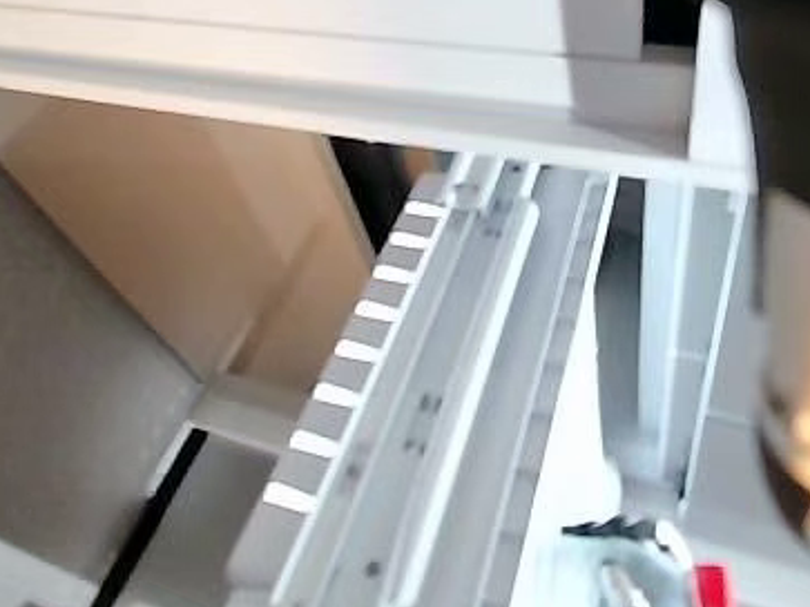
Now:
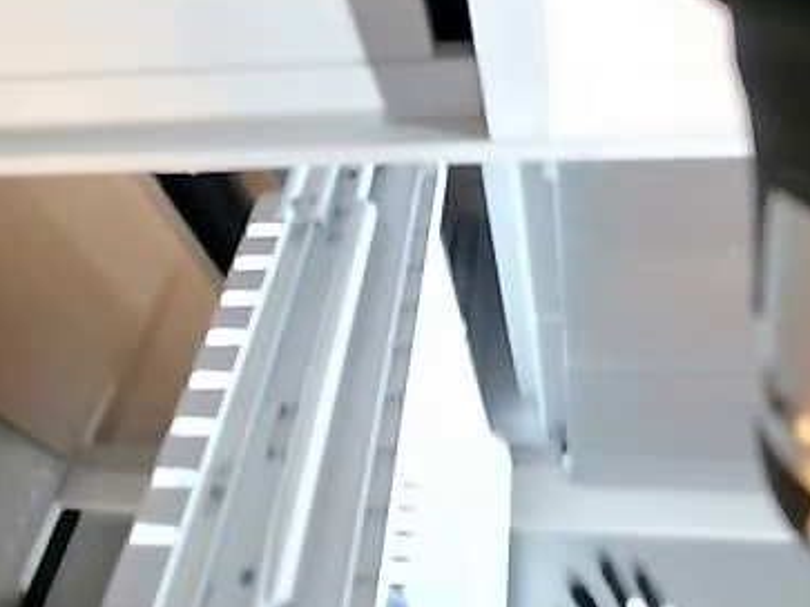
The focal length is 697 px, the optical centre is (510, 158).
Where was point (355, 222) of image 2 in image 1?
[516, 219]
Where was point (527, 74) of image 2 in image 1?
hidden
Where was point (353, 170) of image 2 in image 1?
[517, 165]
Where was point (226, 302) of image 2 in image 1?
[380, 275]
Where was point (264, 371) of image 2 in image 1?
[412, 356]
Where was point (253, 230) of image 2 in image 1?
[413, 208]
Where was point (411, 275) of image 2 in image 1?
[571, 288]
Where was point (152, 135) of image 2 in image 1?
[342, 101]
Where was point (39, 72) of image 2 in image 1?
[250, 25]
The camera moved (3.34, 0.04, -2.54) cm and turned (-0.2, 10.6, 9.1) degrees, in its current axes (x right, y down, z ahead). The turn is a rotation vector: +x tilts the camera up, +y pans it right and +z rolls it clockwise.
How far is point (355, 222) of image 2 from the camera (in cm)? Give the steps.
Same point in image 1: (516, 219)
Lens distortion: small
Without the rotation = (516, 219) rotated by (0.2, -10.6, -9.1) degrees = (396, 226)
Shift in x = 396 - 355 = 41 px
Pixels from centre = 396 - 510 = -114 px
Depth = (focal length * move right - pixels from centre * move ahead) / shift = (697 * 3.34 - (-114) * (-2.54)) / 41 = (2327.98 - 289.56) / 41 = 2038.42 / 41 = 49.7 cm
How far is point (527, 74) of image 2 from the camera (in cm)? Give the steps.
Same point in image 1: hidden, so can't triangulate
Depth by eye: about 34.8 cm
